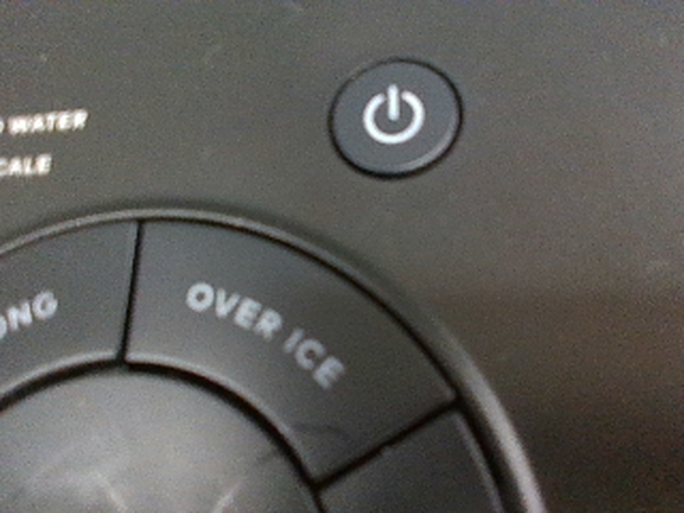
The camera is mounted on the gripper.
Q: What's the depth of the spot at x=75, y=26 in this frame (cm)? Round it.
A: 7cm
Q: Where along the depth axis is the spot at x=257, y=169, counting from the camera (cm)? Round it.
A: 6cm
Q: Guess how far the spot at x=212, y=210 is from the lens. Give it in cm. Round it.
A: 6cm
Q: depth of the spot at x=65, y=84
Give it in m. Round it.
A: 0.07m
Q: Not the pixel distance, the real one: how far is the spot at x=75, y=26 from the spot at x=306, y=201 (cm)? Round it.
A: 3cm
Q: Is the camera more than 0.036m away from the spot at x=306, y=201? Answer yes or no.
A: yes
